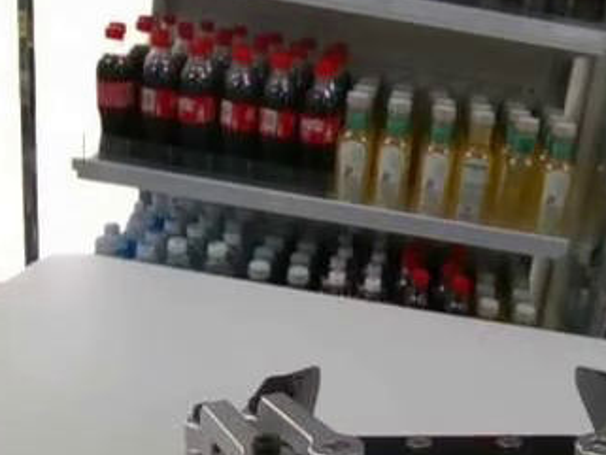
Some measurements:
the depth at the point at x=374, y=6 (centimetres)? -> approx. 101.7 centimetres
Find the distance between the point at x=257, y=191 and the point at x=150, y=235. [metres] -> approx. 0.295 metres
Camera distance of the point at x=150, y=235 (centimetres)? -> approx. 130.5 centimetres
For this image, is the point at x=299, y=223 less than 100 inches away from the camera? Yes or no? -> yes
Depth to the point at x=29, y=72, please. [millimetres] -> approx. 1076 millimetres
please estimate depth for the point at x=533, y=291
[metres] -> approx. 1.332 metres
